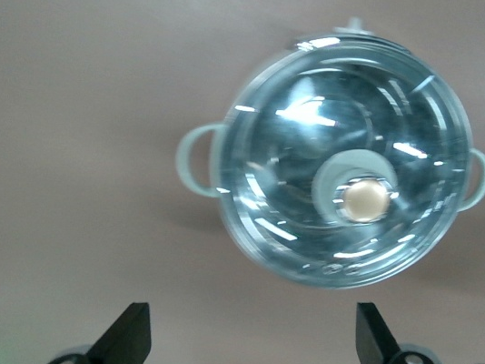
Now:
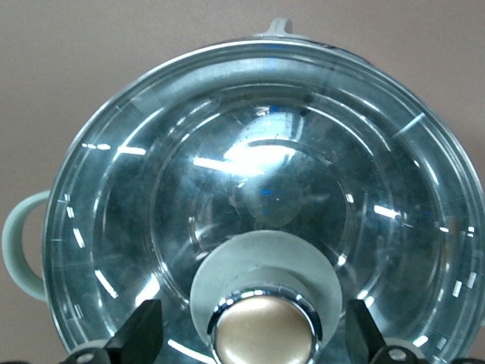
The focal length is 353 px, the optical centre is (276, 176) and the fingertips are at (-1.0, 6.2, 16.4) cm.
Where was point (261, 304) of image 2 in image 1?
[364, 184]
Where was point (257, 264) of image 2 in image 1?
[354, 167]
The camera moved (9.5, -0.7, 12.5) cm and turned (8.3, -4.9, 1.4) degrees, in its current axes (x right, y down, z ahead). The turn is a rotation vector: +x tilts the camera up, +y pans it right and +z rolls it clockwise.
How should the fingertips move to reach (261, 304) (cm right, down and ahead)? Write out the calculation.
Match in image 1: (364, 184)
Lens distortion: small
With the camera's turn undone = (364, 184) rotated by (-8.3, 4.9, -1.4) degrees = (399, 234)
Shift in x = 399 - 261 = 138 px
Pixels from centre = 399 - 276 = 123 px
Depth = (focal length × move right - pixels from centre × move ahead) / shift = (353 × 9.5 - 123 × 12.5) / 138 = (3353.5 - 1537.5) / 138 = 1816 / 138 = 13.2 cm
Right of the camera = (x - centre x) × depth / focal length = (261 - 276) × 13.2 / 353 = -0.6 cm
Down from the camera = (y - centre y) × depth / focal length = (304 - 176) × 13.2 / 353 = 4.8 cm
From the fingertips = (right, down, depth) - fingertips = (-0.6, 4.8, 13.2) - (-1.0, 6.2, 16.4) = (0.4, -1.4, -3.2) cm
Between the fingers? maybe
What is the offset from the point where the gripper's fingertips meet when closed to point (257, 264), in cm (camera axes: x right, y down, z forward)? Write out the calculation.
Match in image 1: (354, 167)
Lens distortion: small
With the camera's turn undone = (354, 167) rotated by (-8.3, 4.9, -1.4) degrees = (387, 216)
Shift in x = 387 - 257 = 130 px
Pixels from centre = 387 - 276 = 111 px
Depth = (focal length × move right - pixels from centre × move ahead) / shift = (353 × 9.5 - 111 × 12.5) / 130 = (3353.5 - 1387.5) / 130 = 1966 / 130 = 15.1 cm
Right of the camera = (x - centre x) × depth / focal length = (257 - 276) × 15.1 / 353 = -0.8 cm
Down from the camera = (y - centre y) × depth / focal length = (264 - 176) × 15.1 / 353 = 3.8 cm
From the fingertips = (right, down, depth) - fingertips = (-0.8, 3.8, 15.1) - (-1.0, 6.2, 16.4) = (0.2, -2.4, -1.3) cm
Between the fingers? no
